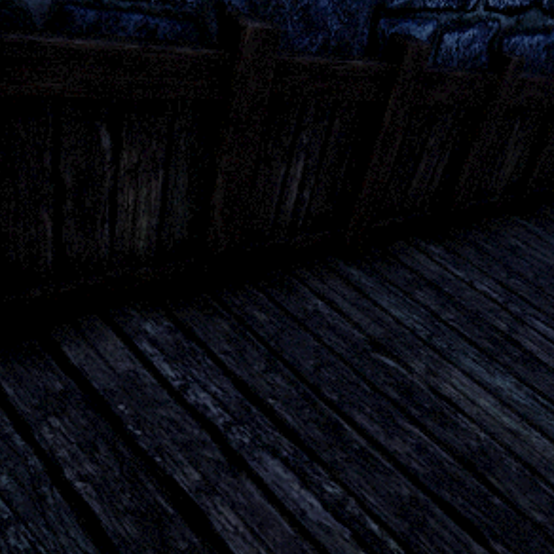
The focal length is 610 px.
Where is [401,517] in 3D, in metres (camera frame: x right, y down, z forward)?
(0.43, 0.82, 1.93)

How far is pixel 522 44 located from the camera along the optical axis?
365 centimetres

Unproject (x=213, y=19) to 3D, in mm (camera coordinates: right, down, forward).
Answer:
(-200, -862, 2286)

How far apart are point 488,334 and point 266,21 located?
1.81 meters

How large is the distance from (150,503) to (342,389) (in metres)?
0.94

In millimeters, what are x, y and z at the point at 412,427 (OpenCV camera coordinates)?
(550, 614, 2326)

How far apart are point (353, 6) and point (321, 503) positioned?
2.00 metres

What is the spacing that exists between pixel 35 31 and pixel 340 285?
5.76 ft

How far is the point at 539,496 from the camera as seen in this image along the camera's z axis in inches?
84.4

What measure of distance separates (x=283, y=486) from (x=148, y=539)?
468 mm

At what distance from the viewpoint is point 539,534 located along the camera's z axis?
1.98 meters

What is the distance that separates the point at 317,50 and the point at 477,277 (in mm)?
1674

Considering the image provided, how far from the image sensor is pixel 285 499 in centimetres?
190

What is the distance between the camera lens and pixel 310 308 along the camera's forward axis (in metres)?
2.90

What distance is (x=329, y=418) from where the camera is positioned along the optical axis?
2274 mm

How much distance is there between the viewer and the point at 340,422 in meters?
2.27

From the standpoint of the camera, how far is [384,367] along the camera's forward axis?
263cm

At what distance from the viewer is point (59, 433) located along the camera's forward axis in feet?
6.42
